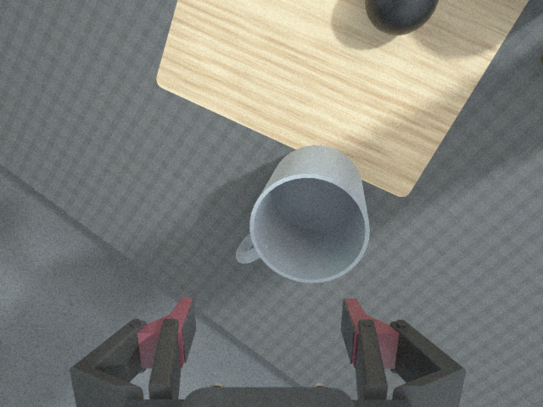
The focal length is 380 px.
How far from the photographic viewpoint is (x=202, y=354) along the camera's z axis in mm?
586

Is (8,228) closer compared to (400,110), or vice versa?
(400,110)

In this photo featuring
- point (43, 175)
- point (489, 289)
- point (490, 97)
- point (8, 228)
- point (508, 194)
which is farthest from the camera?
point (8, 228)

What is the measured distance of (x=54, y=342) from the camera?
1.509 ft

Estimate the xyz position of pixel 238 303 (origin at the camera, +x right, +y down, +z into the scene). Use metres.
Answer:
(-0.038, 0.117, 0.440)

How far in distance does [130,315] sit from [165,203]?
23.8 centimetres

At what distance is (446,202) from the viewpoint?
35.9 centimetres

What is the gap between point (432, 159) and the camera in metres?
0.347

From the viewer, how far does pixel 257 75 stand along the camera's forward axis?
1.136ft

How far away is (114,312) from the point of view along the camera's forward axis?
54.3cm

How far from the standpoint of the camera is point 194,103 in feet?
1.198

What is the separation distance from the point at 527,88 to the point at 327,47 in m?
0.168

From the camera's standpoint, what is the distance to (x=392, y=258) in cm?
38.8

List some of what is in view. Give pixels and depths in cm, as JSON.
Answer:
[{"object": "mug", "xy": [310, 217], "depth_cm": 38.3}]

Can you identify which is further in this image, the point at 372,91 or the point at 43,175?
the point at 43,175

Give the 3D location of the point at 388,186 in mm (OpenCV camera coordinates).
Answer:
(111, -16, 362)

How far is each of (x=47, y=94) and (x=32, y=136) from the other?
53mm

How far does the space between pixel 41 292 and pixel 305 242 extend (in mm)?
368
